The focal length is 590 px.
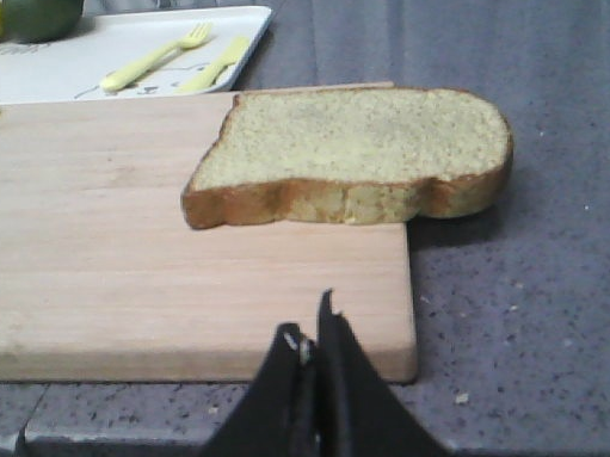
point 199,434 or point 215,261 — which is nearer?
point 199,434

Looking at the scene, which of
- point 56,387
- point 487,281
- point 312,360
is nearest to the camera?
point 312,360

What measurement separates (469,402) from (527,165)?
16.4 cm

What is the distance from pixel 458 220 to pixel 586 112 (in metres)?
0.145

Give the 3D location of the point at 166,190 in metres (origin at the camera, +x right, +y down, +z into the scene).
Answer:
(-0.068, -0.019, 0.287)

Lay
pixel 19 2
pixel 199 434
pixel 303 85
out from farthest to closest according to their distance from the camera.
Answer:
pixel 19 2, pixel 303 85, pixel 199 434

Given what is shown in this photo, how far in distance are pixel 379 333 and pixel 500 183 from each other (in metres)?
0.096

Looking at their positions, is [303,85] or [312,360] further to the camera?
[303,85]

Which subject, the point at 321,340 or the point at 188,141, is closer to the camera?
the point at 321,340

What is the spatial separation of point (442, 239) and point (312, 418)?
17.8 centimetres

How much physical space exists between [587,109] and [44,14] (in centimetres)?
51.3

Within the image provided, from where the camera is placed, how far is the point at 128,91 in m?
0.459

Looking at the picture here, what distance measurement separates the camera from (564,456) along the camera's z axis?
168mm

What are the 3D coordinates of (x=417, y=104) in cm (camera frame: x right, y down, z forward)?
(5.9, -6.5, 30.5)

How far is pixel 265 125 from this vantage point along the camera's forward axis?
0.980 feet

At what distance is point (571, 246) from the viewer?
0.806 ft

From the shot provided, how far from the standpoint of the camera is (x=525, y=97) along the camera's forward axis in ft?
1.263

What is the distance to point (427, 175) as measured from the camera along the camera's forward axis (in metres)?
0.240

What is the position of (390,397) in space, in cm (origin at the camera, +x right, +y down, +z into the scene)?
(1.2, 2.4, 8.5)

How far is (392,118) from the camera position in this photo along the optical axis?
0.961 feet

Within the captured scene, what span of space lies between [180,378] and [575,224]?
17.8 cm

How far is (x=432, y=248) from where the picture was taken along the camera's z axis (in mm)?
255

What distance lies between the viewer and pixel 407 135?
0.274 m
